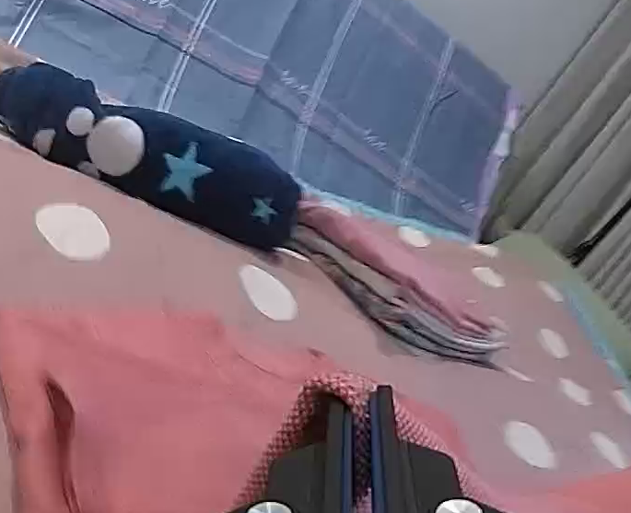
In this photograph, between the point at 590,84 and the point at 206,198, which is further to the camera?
the point at 590,84

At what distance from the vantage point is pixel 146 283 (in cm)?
44.1

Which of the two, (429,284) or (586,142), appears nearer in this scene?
(429,284)

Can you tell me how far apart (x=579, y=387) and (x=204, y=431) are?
77.1 centimetres

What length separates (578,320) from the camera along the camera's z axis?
3.717ft

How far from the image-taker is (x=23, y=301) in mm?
338

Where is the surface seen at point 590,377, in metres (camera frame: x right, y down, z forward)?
(0.515, 0.229, 0.962)

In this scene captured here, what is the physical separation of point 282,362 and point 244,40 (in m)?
0.83

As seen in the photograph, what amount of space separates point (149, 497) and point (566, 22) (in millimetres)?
1864

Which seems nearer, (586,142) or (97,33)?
(97,33)

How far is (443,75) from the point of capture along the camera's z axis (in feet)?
4.63

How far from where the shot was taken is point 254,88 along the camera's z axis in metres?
1.12

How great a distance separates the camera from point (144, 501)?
274mm

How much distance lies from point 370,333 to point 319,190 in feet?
2.19

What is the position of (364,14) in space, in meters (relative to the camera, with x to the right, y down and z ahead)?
(0.107, -0.572, 1.251)

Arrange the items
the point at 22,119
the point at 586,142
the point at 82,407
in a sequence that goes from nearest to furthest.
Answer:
the point at 82,407 → the point at 22,119 → the point at 586,142

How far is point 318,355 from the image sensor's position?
0.51 m

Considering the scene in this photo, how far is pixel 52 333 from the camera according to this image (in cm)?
33.1

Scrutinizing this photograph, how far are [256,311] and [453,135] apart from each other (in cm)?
109.7

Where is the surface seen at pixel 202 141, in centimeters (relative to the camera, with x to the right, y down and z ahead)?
(-12.0, -12.1, 58.2)

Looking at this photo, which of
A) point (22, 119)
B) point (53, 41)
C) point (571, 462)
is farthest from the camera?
point (53, 41)

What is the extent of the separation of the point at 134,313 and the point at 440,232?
98.3cm

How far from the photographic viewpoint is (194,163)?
1.878 feet
